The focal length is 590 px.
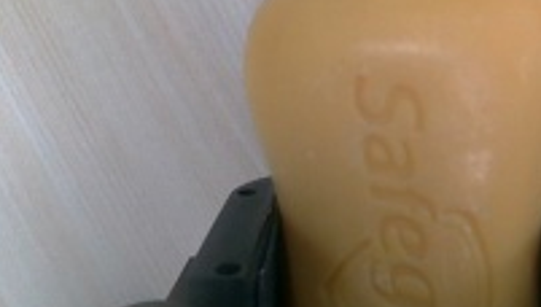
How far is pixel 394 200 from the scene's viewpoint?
0.075 m

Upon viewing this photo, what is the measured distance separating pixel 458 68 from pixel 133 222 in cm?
13.8

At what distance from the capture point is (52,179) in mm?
192

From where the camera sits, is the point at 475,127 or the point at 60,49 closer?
the point at 475,127

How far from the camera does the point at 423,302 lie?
7.7 cm

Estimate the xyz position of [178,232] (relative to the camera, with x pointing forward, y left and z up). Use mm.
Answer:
(186, 28, -25)

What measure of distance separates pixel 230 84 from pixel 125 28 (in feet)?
0.118

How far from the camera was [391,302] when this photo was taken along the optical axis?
0.078 meters

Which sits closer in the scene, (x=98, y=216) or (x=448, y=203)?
(x=448, y=203)

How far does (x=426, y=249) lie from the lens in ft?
0.247

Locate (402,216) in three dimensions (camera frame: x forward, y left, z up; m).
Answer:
(0.075, -0.018, -0.008)

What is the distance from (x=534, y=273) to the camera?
0.080 meters

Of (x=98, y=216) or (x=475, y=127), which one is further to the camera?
(x=98, y=216)

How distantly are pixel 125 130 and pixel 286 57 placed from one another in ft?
0.390

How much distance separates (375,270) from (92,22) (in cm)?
14.0

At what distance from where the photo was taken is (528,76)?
7.2cm

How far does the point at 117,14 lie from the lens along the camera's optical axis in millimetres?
187

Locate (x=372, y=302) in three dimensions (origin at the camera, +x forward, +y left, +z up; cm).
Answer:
(7.9, -1.4, -2.1)

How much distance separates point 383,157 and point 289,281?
1.00 inches

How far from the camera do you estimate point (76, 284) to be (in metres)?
0.192
